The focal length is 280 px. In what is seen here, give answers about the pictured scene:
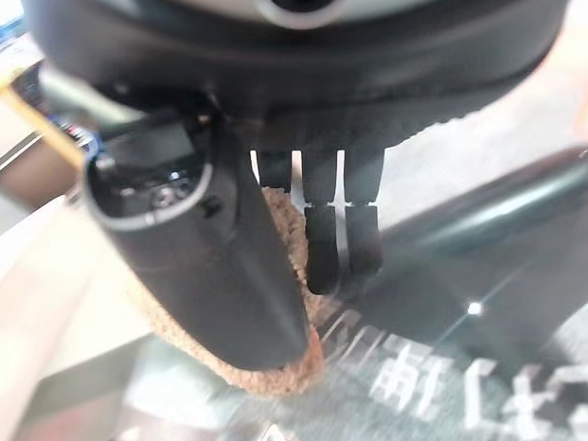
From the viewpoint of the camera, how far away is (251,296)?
0.261 ft

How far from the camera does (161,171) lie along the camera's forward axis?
61mm

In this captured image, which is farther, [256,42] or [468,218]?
[468,218]

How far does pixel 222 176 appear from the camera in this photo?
0.202 ft

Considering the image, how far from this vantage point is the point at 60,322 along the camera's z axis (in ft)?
0.91

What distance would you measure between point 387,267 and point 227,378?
0.12m

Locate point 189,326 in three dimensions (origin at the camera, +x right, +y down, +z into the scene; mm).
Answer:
(-30, 31, 82)

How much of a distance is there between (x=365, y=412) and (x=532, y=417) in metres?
0.07

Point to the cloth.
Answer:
(284,240)

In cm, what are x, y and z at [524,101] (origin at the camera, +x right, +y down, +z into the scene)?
(18.1, -9.3, 22.9)

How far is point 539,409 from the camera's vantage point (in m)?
0.11

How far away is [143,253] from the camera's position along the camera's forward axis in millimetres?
62

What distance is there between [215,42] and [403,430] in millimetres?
159

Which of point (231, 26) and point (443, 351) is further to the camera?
point (443, 351)

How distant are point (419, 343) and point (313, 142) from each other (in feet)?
0.41

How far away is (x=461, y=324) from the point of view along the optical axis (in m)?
0.14

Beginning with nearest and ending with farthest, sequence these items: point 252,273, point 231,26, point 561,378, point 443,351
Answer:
1. point 231,26
2. point 252,273
3. point 561,378
4. point 443,351

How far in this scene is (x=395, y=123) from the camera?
64 mm
